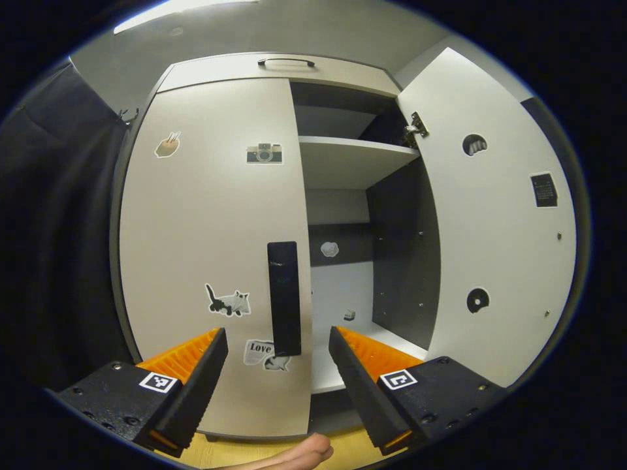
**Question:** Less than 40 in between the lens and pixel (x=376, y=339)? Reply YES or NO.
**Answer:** YES

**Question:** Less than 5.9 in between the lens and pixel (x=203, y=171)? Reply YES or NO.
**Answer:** NO

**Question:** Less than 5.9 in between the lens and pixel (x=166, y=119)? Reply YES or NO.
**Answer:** NO

